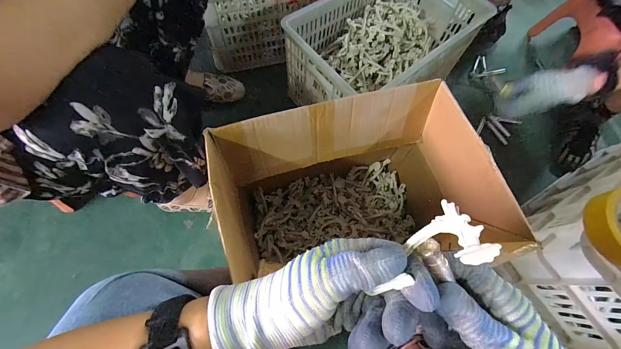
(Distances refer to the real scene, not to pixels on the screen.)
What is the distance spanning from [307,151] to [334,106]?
10.4 centimetres

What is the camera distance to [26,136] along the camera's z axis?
1.079 ft

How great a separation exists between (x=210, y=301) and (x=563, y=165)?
1.009 m

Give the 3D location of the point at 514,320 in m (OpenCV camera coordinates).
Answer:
(0.144, 0.103, 0.196)

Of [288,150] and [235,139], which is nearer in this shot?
[235,139]

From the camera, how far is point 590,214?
342 millimetres

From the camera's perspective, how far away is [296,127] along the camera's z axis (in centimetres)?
44.7

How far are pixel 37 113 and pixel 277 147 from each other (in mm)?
297

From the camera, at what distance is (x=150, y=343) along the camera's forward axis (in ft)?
0.631

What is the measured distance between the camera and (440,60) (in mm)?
698

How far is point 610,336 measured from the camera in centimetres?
40.3

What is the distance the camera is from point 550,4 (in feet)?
3.405

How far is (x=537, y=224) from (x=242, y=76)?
86.3 cm

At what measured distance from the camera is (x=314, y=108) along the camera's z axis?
0.429m

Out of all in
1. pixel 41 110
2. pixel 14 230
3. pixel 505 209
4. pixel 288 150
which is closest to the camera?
pixel 41 110

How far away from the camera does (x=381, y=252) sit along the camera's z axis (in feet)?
0.618

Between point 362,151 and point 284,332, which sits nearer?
point 284,332

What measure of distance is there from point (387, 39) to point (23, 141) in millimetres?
794

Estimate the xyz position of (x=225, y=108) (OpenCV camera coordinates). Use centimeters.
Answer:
(-27.0, -21.1, 87.7)

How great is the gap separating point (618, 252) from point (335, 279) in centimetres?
36.5

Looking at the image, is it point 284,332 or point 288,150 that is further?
point 288,150

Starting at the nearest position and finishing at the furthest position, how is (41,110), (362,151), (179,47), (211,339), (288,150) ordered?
(211,339) < (41,110) < (288,150) < (362,151) < (179,47)

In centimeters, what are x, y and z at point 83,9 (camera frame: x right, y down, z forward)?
(-24.3, -17.7, 29.7)
